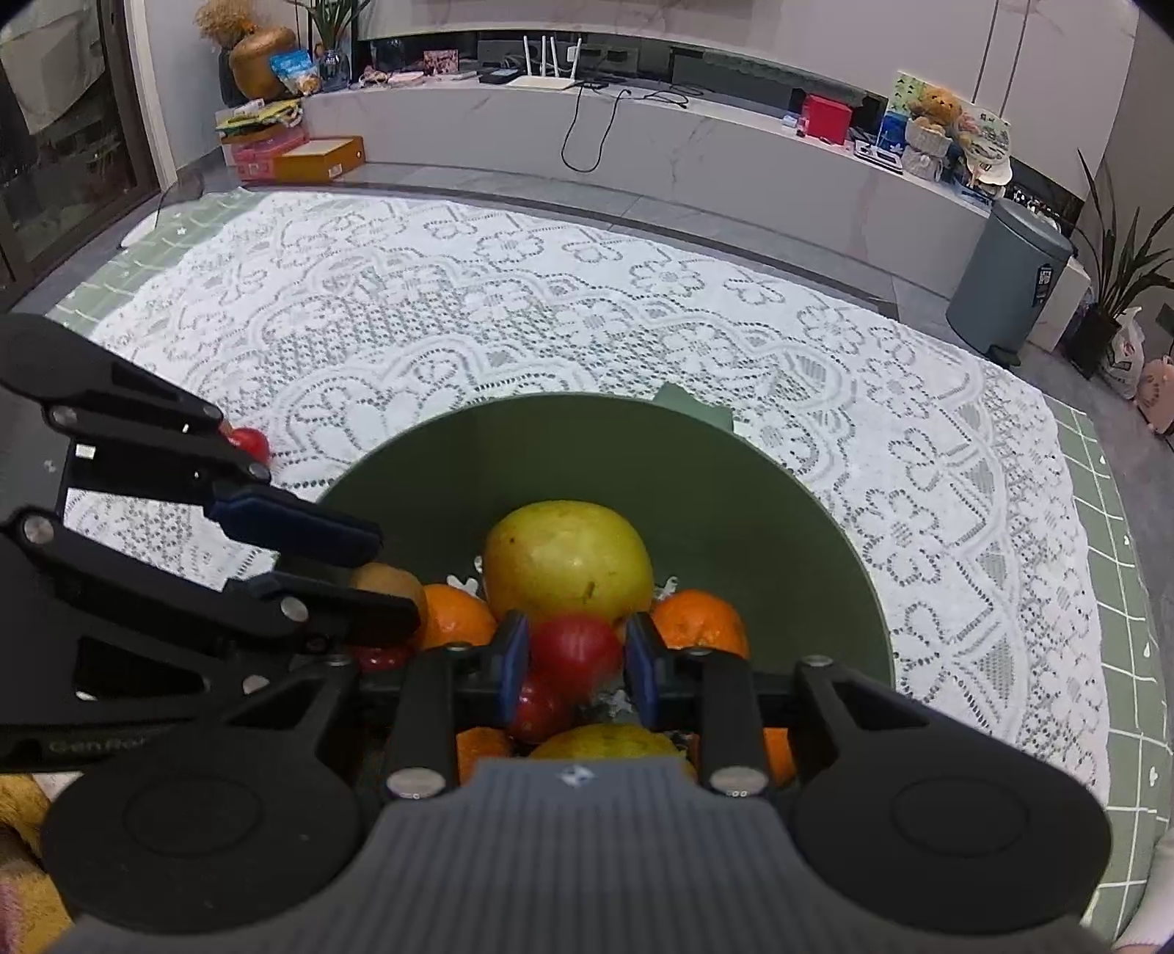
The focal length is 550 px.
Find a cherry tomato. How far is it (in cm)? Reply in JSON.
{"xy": [258, 439], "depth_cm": 27.2}
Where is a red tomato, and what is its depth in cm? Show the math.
Location: (577, 650)
Edges: (547, 680), (605, 622)
Size in pixels = sqrt((605 - 547)^2 + (680 - 622)^2) = 82 px
Real size ≈ 2.2 cm
Distance = focal length * real size / size in pixels = 550 * 2.2 / 82 = 14.8 cm
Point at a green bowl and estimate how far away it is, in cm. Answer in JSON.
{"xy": [723, 521], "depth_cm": 20.7}
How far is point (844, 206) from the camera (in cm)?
126.8
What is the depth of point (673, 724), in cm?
9.9
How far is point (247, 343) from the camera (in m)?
0.355
